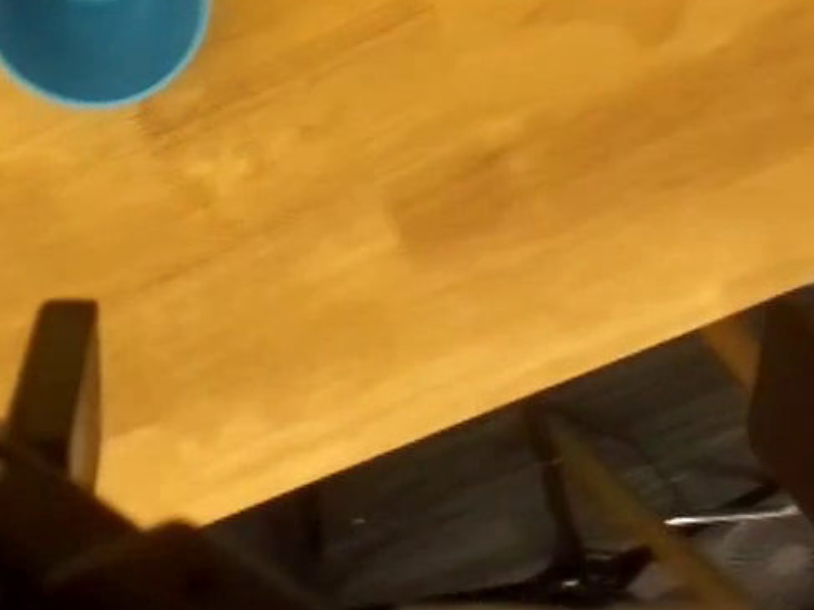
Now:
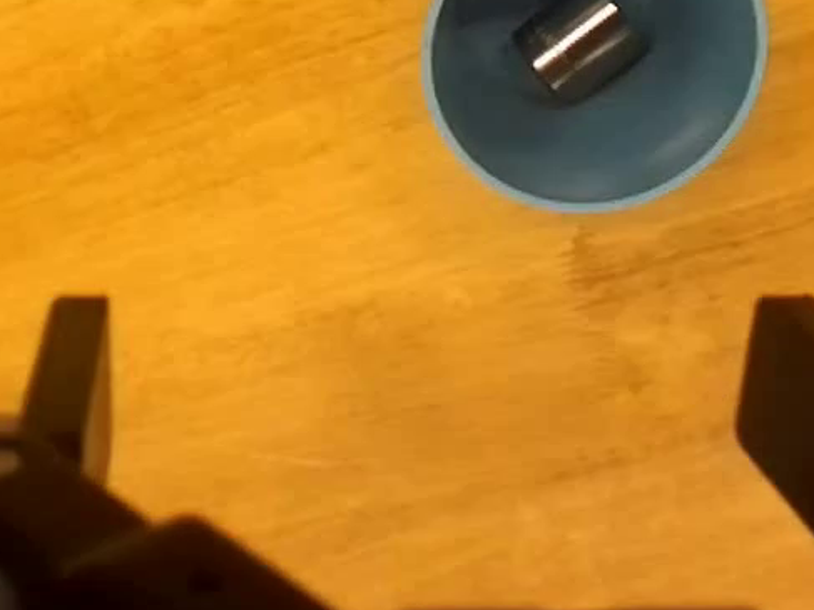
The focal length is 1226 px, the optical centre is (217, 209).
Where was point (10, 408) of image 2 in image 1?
out of view
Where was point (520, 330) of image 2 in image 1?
[112, 177]
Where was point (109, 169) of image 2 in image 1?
out of view
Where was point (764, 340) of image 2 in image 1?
on the gripper
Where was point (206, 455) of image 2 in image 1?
out of view
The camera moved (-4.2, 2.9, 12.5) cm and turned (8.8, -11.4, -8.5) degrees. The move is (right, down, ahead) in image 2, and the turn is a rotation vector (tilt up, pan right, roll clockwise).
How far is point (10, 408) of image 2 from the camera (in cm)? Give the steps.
Same point in image 1: out of view, so can't triangulate
Estimated depth ≈ 43.9 cm
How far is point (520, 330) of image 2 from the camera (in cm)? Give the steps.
Same point in image 1: (112, 177)
Lens distortion: small
With the camera's turn undone = (112, 177) rotated by (-8.8, 11.4, 8.5) degrees = (348, 369)
Parallax in x = 348 - 520 = -172 px
Pixels from centre = 348 - 217 = 131 px
Depth = (focal length × move right - pixels from centre × move ahead) / parallax = (1226 × (-4.2) - 131 × 12.5) / (-172) = (-5149.2 - 1637.5) / (-172) = -6786.7 / (-172) = 39.5 cm
